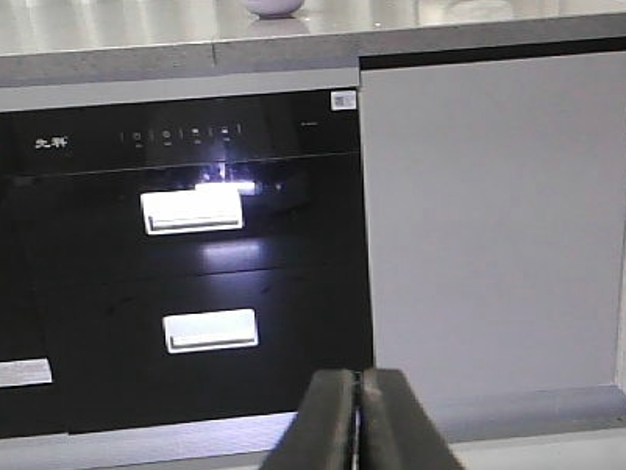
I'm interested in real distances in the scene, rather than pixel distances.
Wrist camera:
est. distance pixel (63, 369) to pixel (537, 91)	0.98 m
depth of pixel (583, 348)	1.48 m
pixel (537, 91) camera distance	1.26 m
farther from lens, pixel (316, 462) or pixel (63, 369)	Pixel (63, 369)
